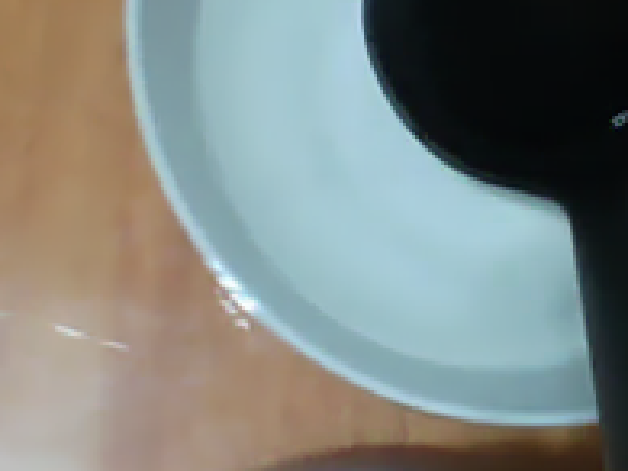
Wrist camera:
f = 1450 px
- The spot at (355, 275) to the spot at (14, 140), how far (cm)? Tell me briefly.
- The distance is about 9.9 cm.
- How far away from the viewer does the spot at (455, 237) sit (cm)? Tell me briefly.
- 37.6 cm from the camera.
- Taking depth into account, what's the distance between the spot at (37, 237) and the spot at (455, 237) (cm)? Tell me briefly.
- Close to 10.9 cm.
